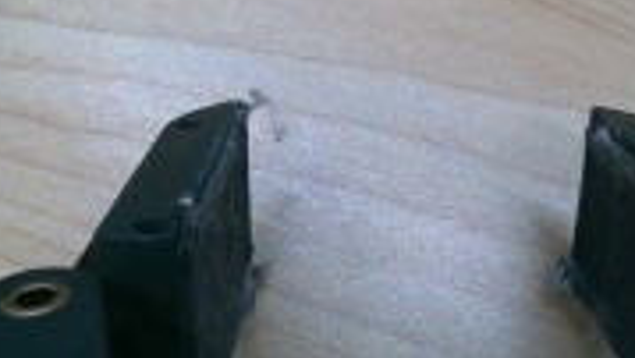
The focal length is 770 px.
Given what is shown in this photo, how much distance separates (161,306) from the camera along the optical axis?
71mm

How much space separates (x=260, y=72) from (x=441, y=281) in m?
0.04

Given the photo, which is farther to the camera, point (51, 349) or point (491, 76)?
point (491, 76)

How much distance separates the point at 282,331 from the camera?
0.10 meters

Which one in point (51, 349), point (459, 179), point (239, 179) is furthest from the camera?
point (459, 179)

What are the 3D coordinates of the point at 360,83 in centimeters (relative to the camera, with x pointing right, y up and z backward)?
(0.7, 1.5, -12.2)

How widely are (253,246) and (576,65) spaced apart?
5.9 centimetres

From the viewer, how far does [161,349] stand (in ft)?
0.24

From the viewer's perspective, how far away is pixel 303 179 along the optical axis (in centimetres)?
11.4

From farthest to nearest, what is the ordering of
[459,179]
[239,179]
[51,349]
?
[459,179] > [239,179] > [51,349]

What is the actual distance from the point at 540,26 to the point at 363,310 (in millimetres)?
57

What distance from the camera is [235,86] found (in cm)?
12.2

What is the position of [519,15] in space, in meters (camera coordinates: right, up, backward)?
(0.034, 0.027, -0.127)

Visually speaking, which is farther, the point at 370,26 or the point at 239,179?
the point at 370,26

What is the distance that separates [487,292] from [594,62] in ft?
0.14

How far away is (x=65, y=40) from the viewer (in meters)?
0.13

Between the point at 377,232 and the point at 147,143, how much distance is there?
0.04 m

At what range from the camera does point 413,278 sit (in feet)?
0.35

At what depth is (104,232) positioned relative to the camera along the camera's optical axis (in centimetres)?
7.0

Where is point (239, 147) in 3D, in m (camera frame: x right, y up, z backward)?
(-0.009, 0.004, -0.090)

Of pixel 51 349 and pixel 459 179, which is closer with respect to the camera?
pixel 51 349

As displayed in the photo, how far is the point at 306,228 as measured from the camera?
0.363 ft

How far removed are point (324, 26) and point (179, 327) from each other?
69mm
